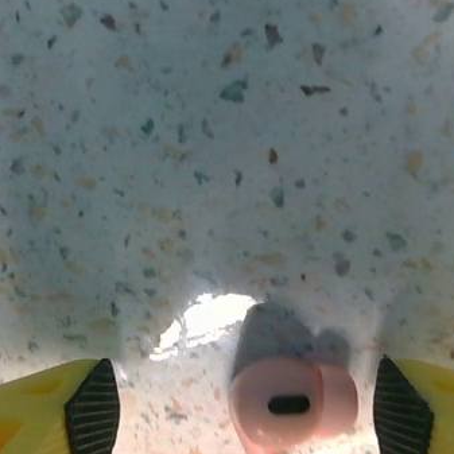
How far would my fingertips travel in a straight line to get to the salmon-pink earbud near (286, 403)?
About 0.4 inches.
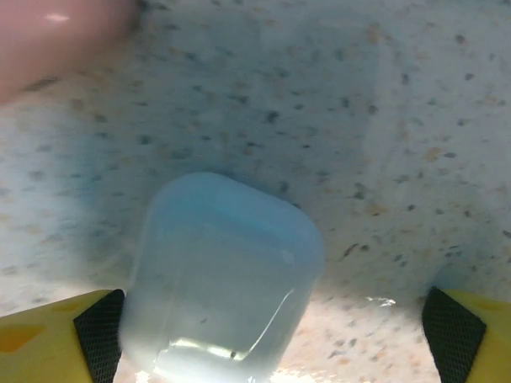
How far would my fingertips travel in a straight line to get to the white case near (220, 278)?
About 0.9 inches.
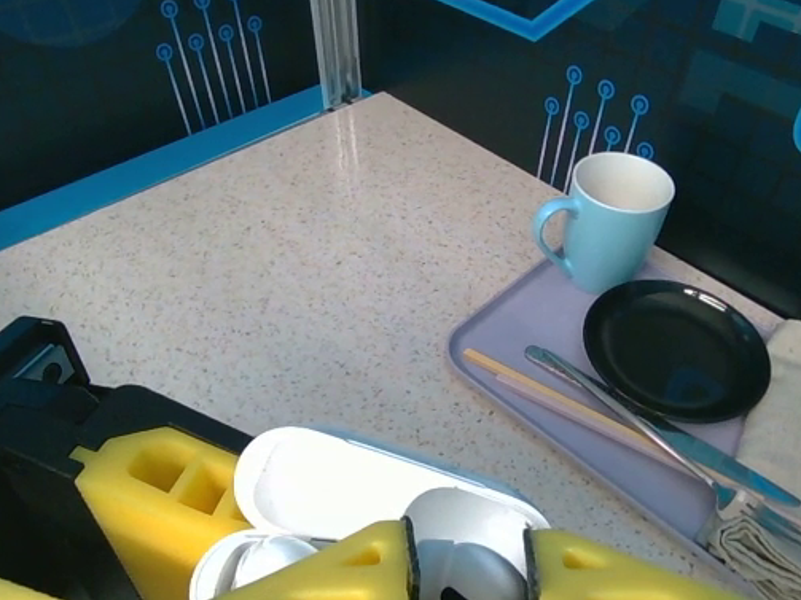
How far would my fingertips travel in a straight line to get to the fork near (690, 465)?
About 14.7 inches.
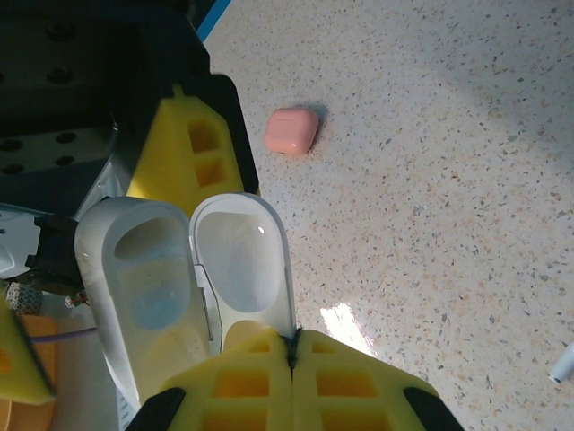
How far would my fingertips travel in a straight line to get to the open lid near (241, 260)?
About 1.1 inches.
